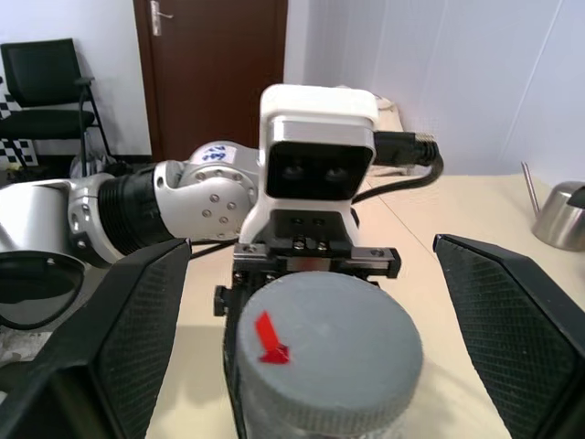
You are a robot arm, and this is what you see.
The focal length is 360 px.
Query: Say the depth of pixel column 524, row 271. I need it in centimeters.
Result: Close to 7.2 centimeters.
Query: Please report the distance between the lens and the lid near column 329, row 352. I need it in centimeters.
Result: The camera is 7.6 centimeters from the lid near column 329, row 352.
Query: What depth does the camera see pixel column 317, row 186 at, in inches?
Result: It's 6.1 inches away.
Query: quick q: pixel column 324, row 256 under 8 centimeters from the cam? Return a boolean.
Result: False
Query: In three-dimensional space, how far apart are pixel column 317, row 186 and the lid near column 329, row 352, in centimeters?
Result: Best guess: 9.0 centimeters.
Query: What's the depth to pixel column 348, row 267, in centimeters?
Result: The camera is 15.8 centimeters from pixel column 348, row 267.
